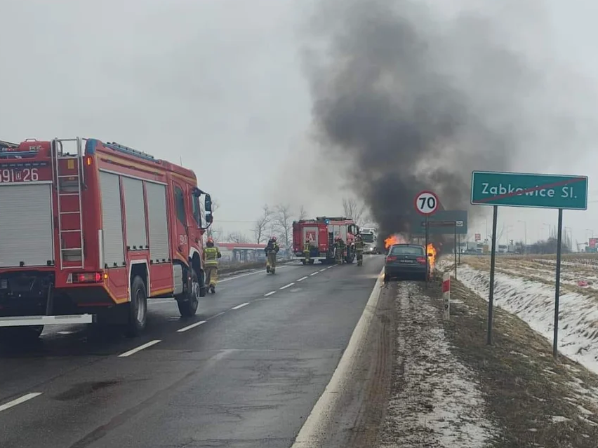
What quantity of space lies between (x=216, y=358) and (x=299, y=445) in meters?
4.23

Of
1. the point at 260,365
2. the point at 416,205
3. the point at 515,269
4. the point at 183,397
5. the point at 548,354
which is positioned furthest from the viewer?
the point at 515,269

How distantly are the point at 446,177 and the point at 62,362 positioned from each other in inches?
1622

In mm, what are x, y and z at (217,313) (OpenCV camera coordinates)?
(-1760, 1920, 14955)

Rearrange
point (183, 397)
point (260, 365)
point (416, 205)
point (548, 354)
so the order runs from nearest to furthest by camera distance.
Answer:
1. point (183, 397)
2. point (260, 365)
3. point (548, 354)
4. point (416, 205)

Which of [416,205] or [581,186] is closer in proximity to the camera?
[581,186]

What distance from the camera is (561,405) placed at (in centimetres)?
673

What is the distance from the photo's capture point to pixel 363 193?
51.2 meters

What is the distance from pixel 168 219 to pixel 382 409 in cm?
768

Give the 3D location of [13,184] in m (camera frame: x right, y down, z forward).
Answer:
(-4.15, -0.58, 10.14)

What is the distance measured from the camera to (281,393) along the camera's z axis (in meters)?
7.11

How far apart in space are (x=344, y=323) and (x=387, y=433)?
24.5ft

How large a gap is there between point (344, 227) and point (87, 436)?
123 feet

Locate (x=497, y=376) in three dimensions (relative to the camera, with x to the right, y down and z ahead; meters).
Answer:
(2.26, 1.73, 7.85)

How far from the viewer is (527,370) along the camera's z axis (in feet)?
27.8

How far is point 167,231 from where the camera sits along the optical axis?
12954mm

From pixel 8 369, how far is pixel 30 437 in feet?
11.7

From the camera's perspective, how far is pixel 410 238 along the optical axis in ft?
169

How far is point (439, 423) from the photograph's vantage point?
18.8 feet

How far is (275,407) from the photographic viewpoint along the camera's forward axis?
6.51 meters

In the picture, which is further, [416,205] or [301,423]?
[416,205]

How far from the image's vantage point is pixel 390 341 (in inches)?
408

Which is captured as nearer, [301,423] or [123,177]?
[301,423]
